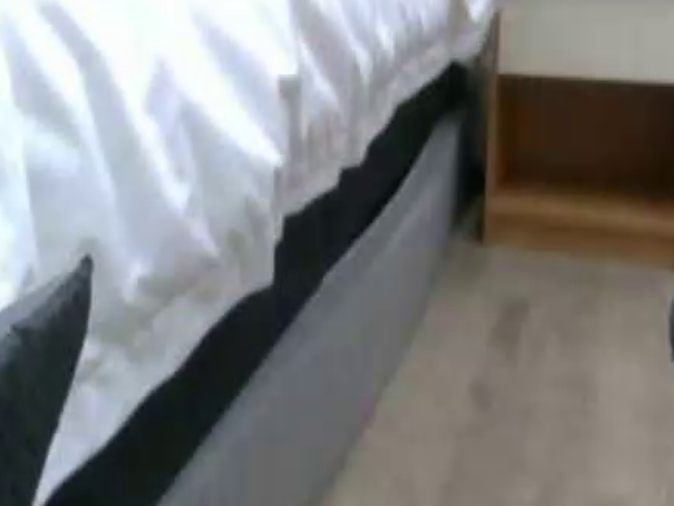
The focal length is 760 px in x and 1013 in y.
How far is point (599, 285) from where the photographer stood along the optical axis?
1.433 metres

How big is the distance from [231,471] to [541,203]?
1046mm

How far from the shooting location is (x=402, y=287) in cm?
116.8

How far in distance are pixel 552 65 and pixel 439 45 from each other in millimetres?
367

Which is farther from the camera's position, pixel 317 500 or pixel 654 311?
pixel 654 311

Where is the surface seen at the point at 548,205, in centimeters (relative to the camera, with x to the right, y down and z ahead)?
(43.4, -7.3, 156.9)

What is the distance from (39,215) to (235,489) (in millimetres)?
375

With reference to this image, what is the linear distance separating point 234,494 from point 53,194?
371mm

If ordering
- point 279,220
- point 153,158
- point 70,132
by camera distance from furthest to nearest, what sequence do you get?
point 279,220, point 153,158, point 70,132

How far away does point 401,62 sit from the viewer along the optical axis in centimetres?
102.7

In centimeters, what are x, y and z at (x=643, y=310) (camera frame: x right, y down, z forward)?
(54.5, 7.7, 134.7)

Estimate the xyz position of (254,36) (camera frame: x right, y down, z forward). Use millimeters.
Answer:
(-62, -122, 578)

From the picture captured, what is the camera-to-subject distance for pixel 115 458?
20.89 inches

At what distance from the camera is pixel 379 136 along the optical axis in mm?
1117

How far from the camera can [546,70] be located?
1472 millimetres

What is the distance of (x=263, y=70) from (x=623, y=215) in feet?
3.689

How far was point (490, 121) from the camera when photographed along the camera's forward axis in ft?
5.051

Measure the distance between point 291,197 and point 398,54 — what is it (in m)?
0.330

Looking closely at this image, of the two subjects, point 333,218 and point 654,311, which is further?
point 654,311

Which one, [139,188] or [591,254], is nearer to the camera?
[139,188]

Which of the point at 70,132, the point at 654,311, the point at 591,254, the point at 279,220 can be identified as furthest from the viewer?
the point at 591,254

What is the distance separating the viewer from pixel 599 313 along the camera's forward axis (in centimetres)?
133.9

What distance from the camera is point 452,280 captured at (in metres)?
1.457
